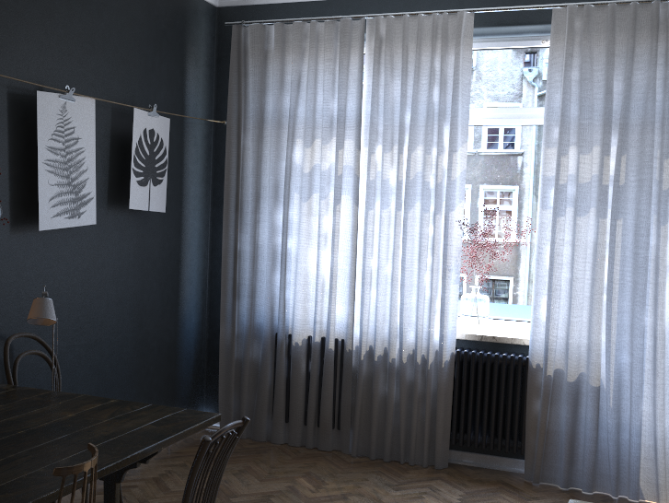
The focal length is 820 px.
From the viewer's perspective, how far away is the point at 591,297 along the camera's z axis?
4.76 metres

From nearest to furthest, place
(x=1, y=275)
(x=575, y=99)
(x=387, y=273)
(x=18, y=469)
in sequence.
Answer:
(x=18, y=469) → (x=1, y=275) → (x=575, y=99) → (x=387, y=273)

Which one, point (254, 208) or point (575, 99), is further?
point (254, 208)

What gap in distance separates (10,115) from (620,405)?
361cm

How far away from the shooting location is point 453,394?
5.18 m

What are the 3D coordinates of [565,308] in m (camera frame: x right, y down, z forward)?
(1.34, 0.33, 4.82)

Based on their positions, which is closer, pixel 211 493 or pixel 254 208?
pixel 211 493

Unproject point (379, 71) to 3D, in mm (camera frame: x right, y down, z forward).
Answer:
(278, -1117, 5131)

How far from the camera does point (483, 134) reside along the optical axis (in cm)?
533

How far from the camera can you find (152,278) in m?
5.03

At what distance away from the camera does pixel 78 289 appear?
4313 millimetres

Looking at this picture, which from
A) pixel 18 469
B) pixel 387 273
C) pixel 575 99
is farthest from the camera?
pixel 387 273

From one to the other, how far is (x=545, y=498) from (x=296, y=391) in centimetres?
168

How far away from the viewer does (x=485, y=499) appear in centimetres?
452

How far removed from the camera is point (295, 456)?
5148mm

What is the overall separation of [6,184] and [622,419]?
354 cm

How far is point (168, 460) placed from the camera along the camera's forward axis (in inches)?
194

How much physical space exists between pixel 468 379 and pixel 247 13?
9.35ft

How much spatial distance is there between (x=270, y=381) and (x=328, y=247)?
99 centimetres

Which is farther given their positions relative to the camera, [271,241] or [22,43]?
[271,241]

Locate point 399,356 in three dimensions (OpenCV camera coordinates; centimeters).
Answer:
(41, 65, 509)

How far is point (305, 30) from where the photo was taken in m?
5.31

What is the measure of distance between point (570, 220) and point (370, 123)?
4.36 feet
